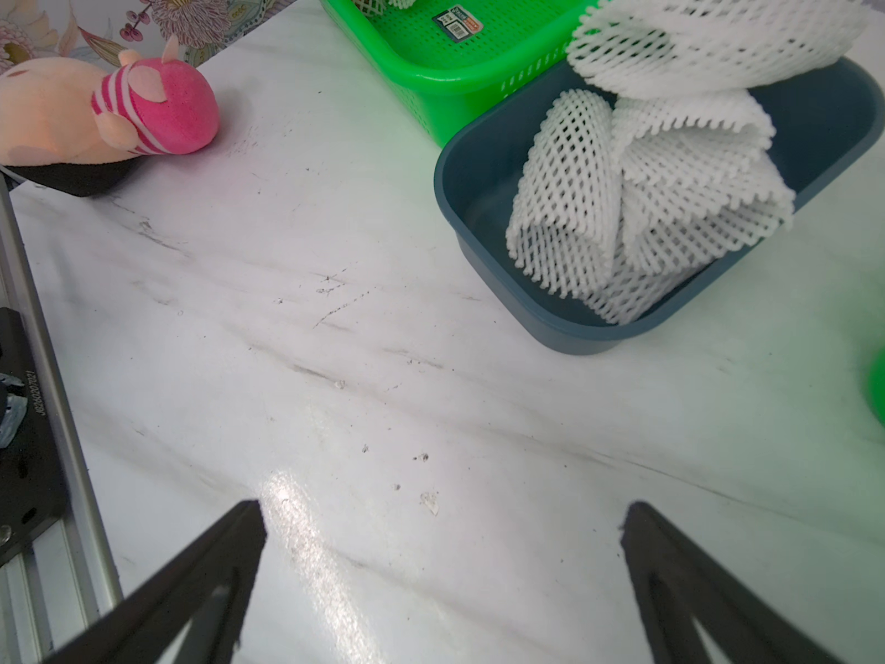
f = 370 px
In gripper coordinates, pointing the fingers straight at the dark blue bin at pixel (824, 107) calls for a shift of 235 mm right and 95 mm up.
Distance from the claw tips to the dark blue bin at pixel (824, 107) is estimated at 323 mm.
